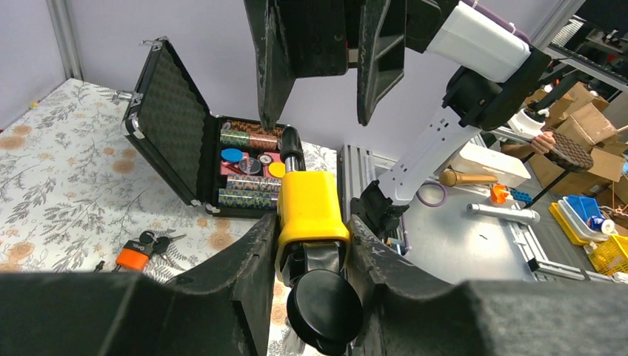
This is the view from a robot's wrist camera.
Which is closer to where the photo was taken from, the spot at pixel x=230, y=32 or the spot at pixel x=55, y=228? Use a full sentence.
Looking at the spot at pixel x=230, y=32 and the spot at pixel x=55, y=228, the camera sits closer to the spot at pixel x=55, y=228.
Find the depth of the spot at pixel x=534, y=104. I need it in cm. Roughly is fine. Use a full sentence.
The camera sees the spot at pixel x=534, y=104 at a depth of 134 centimetres.
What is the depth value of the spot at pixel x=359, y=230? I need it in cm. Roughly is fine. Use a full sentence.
The distance from the camera to the spot at pixel x=359, y=230 is 12 centimetres.
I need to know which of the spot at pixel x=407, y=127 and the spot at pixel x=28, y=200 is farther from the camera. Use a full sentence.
Of the spot at pixel x=407, y=127 and the spot at pixel x=28, y=200, the one sitting further away is the spot at pixel x=407, y=127.
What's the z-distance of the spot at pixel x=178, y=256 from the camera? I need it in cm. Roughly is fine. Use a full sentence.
The range from the camera to the spot at pixel x=178, y=256 is 56 centimetres.
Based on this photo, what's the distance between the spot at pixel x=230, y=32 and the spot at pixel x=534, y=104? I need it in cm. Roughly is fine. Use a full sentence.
A straight line from the spot at pixel x=230, y=32 to the spot at pixel x=534, y=104 would be 128 centimetres long.
